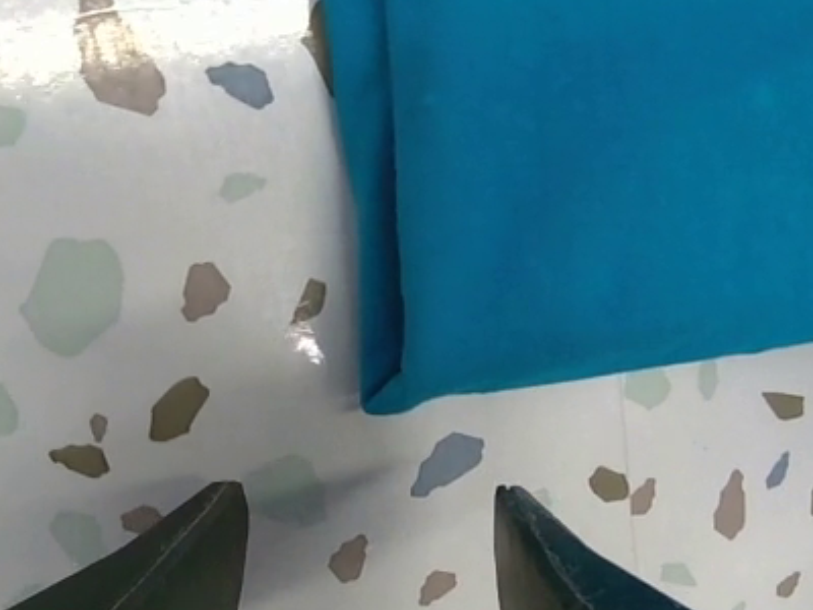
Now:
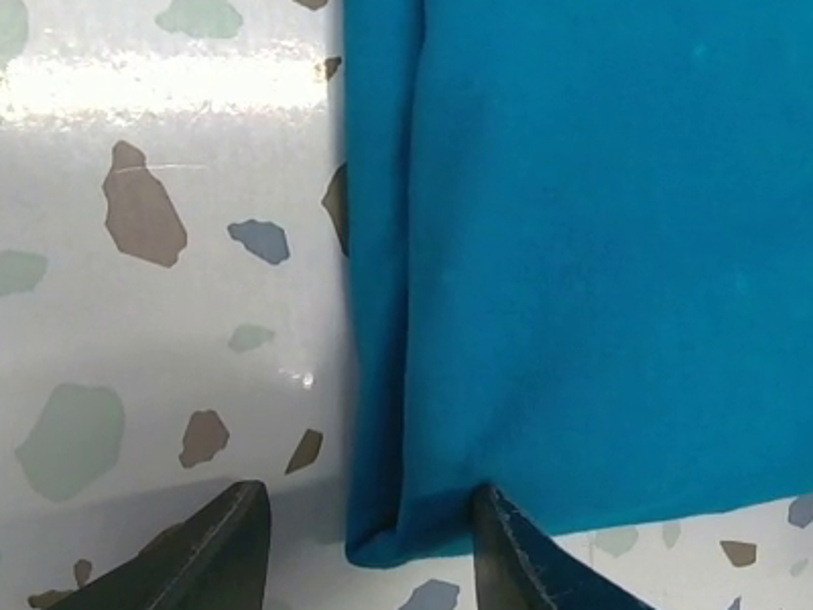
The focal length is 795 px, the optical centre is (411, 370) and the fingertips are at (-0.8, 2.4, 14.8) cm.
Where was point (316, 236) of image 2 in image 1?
[298, 77]
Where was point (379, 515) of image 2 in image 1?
[389, 359]
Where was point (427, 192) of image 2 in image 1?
[407, 17]
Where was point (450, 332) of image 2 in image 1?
[442, 164]
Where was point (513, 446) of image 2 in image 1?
[518, 280]
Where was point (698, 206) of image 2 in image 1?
[707, 20]
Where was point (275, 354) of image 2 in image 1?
[268, 202]
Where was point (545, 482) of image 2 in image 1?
[557, 319]
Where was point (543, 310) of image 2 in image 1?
[542, 138]
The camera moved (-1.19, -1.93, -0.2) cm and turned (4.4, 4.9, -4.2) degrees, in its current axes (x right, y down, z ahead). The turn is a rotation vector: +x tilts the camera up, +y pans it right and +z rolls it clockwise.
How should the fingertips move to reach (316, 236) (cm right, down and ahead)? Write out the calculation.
Same point in image 1: (298, 77)
Lens distortion: small
With the camera's turn undone = (298, 77) rotated by (-4.4, -4.9, 4.2) degrees = (251, 131)
Parallax in y = 131 - 236 = -105 px
Pixels from centre = 131 - 370 = -239 px
Depth = (focal length × move down - pixels from centre × move ahead) / parallax = (795 × (-1.93) - (-239) × (-0.2)) / (-105) = (-1534.35 - 47.8) / (-105) = -1582.15 / (-105) = 15.1 cm
Right of the camera = (x - centre x) × depth / focal length = (316 - 411) × 15.1 / 795 = -1.8 cm
Down from the camera = (y - centre y) × depth / focal length = (236 - 370) × 15.1 / 795 = -2.5 cm
Offset = (right, down, depth) - fingertips = (-1.8, -2.5, 15.1) - (-0.8, 2.4, 14.8) = (-1.0, -4.9, 0.3) cm
Between the fingers? no
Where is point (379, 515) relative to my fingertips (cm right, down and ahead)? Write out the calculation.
Same point in image 1: (389, 359)
Lens distortion: small
With the camera's turn undone = (389, 359) rotated by (-4.4, -4.9, 4.2) degrees = (319, 416)
Parallax in y = 416 - 515 = -99 px
Pixels from centre = 416 - 370 = 46 px
Depth = (focal length × move down - pixels from centre × move ahead) / parallax = (795 × (-1.93) - 46 × (-0.2)) / (-99) = (-1534.35 - (-9.2)) / (-99) = -1525.15 / (-99) = 15.4 cm
Right of the camera = (x - centre x) × depth / focal length = (379 - 411) × 15.4 / 795 = -0.6 cm
Down from the camera = (y - centre y) × depth / focal length = (515 - 370) × 15.4 / 795 = 2.8 cm
Offset = (right, down, depth) - fingertips = (-0.6, 2.8, 15.4) - (-0.8, 2.4, 14.8) = (0.2, 0.4, 0.6) cm
Between the fingers? yes
